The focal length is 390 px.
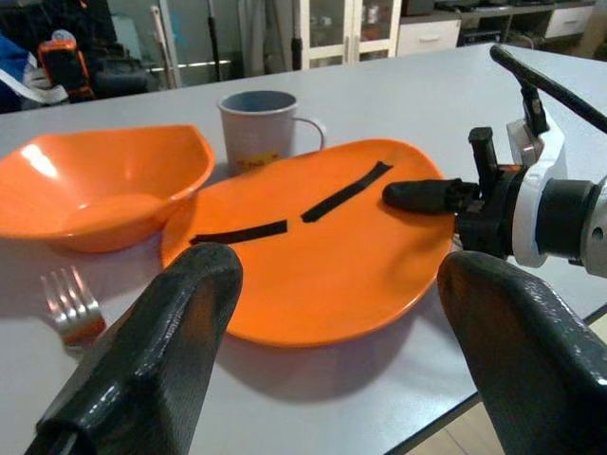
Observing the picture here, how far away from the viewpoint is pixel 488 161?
233 mm

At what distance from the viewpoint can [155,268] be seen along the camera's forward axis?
291mm

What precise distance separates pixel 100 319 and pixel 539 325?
253mm

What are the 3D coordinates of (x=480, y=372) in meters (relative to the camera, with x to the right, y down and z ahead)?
(0.038, 0.031, 0.085)

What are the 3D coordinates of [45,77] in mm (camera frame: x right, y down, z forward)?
(-508, -295, 743)

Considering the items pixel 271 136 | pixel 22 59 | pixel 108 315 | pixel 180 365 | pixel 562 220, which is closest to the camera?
pixel 180 365

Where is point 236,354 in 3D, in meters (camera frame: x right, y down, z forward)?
(-0.041, 0.074, 0.226)

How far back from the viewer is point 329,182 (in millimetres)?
349

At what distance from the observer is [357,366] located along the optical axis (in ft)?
0.724

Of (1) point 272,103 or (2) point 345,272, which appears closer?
(2) point 345,272

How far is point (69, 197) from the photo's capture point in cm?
35.1

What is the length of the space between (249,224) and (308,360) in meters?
0.135

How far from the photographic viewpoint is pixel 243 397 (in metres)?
0.206

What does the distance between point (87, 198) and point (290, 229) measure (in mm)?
202

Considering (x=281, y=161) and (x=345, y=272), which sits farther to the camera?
(x=281, y=161)

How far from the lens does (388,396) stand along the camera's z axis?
0.678 feet

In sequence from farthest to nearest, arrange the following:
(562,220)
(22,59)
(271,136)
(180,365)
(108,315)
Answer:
1. (22,59)
2. (271,136)
3. (108,315)
4. (562,220)
5. (180,365)

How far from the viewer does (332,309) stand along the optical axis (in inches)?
9.34

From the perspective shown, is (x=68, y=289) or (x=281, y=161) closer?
(x=68, y=289)

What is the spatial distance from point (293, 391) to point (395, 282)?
9.2 centimetres

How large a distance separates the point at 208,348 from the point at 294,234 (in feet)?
0.741

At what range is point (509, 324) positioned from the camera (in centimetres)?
7.1

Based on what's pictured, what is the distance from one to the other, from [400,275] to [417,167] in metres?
0.118
